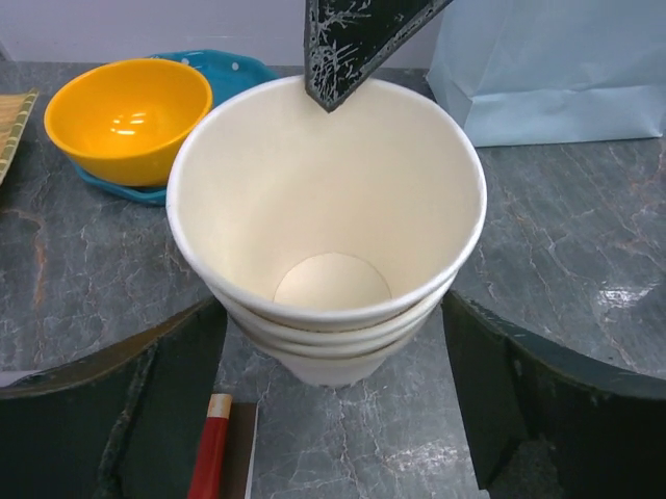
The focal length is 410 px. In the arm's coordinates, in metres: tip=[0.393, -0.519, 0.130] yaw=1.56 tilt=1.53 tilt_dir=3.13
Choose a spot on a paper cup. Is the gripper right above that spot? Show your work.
Paper cup: pixel (327, 220)
Spot straight below the gripper: (339, 399)
Gap right in the picture ~ -0.002 m
Gap up in the picture ~ 0.040 m
Picture right, in the arm's axes = (cos(yaw), sin(yaw)) = (cos(1.56), sin(1.56)) = (0.011, 1.000)
Picture up, in the arm's axes = (-sin(yaw), cos(yaw)) = (-1.000, 0.011)
Move = gap right * picture right + gap up * picture up = -0.002 * (0.011, 1.000) + 0.040 * (-1.000, 0.011) = (-0.040, -0.002) m
Target = tip + move = (0.393, -0.519) + (-0.040, -0.002) = (0.353, -0.521) m
Distance to move = sqrt((-0.040)**2 + (-0.002)**2) = 0.040 m
Lined up (within 0.02 m)? 0.040 >= 0.02, so no
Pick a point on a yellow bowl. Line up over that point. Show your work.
Yellow bowl: pixel (123, 116)
Spot straight below the gripper: (339, 399)
Gap right in the picture ~ -0.167 m
Gap up in the picture ~ 0.201 m
Picture right, in the arm's axes = (cos(yaw), sin(yaw)) = (cos(1.56), sin(1.56)) = (0.011, 1.000)
Picture up, in the arm's axes = (-sin(yaw), cos(yaw)) = (-1.000, 0.011)
Move = gap right * picture right + gap up * picture up = -0.167 * (0.011, 1.000) + 0.201 * (-1.000, 0.011) = (-0.203, -0.165) m
Target = tip + move = (0.393, -0.519) + (-0.203, -0.165) = (0.190, -0.684) m
Distance to move = sqrt((-0.203)**2 + (-0.165)**2) = 0.262 m
Lined up before the move (within 0.02 m)? 0.262 >= 0.02, so no
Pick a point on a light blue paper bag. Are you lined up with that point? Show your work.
Light blue paper bag: pixel (528, 72)
Spot straight below the gripper: (339, 399)
Gap right in the picture ~ 0.150 m
Gap up in the picture ~ 0.225 m
Picture right, in the arm's axes = (cos(yaw), sin(yaw)) = (cos(1.56), sin(1.56)) = (0.011, 1.000)
Picture up, in the arm's axes = (-sin(yaw), cos(yaw)) = (-1.000, 0.011)
Move = gap right * picture right + gap up * picture up = 0.150 * (0.011, 1.000) + 0.225 * (-1.000, 0.011) = (-0.223, 0.152) m
Target = tip + move = (0.393, -0.519) + (-0.223, 0.152) = (0.170, -0.367) m
Distance to move = sqrt((-0.223)**2 + 0.152**2) = 0.270 m
Lined up (within 0.02 m)? 0.270 >= 0.02, so no
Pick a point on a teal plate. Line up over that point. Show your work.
Teal plate: pixel (232, 73)
Spot straight below the gripper: (339, 399)
Gap right in the picture ~ -0.103 m
Gap up in the picture ~ 0.310 m
Picture right, in the arm's axes = (cos(yaw), sin(yaw)) = (cos(1.56), sin(1.56)) = (0.011, 1.000)
Picture up, in the arm's axes = (-sin(yaw), cos(yaw)) = (-1.000, 0.011)
Move = gap right * picture right + gap up * picture up = -0.103 * (0.011, 1.000) + 0.310 * (-1.000, 0.011) = (-0.311, -0.100) m
Target = tip + move = (0.393, -0.519) + (-0.311, -0.100) = (0.082, -0.619) m
Distance to move = sqrt((-0.311)**2 + (-0.100)**2) = 0.327 m
Lined up before the move (within 0.02 m)? 0.327 >= 0.02, so no
